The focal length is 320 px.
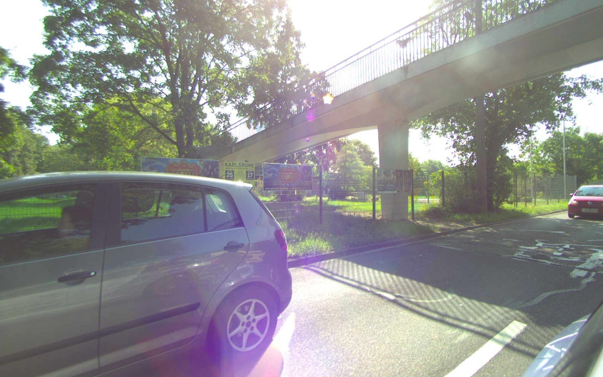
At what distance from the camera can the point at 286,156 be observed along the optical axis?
23509 mm

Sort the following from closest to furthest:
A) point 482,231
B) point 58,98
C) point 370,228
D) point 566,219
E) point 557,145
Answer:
point 370,228
point 482,231
point 566,219
point 58,98
point 557,145

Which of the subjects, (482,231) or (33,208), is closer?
(33,208)

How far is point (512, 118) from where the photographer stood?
47.1 feet

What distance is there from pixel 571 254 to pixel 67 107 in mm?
19988

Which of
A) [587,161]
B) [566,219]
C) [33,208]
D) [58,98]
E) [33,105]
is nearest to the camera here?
[33,208]

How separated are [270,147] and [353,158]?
27242 millimetres

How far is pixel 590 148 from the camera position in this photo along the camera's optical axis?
1475 inches

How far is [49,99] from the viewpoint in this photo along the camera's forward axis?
594 inches

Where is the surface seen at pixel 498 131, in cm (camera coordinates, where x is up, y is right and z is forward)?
(253, 902, 1471)

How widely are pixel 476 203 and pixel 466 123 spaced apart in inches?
165

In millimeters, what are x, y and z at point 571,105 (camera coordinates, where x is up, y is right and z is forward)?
(3634, 12343, 14721)

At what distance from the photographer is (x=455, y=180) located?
48.7 ft

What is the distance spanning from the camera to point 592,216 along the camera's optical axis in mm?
14274

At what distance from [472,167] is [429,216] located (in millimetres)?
4796

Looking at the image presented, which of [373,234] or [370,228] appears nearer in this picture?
[373,234]

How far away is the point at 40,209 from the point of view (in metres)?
1.97

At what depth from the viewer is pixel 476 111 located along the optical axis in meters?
15.0

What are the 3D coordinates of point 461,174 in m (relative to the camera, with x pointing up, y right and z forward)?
(0.63, 7.61, 15.28)

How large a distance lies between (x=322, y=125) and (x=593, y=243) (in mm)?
10208

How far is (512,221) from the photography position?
1264 cm

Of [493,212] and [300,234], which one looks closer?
[300,234]

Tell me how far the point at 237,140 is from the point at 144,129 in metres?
5.07
